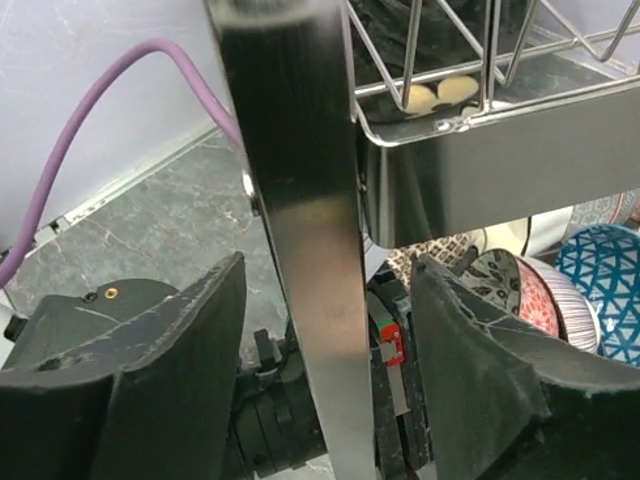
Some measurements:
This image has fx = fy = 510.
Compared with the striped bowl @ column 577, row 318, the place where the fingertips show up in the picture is higher.
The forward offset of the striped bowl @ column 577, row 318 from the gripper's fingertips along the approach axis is 7 centimeters.
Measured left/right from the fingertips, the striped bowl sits 15 centimeters right.
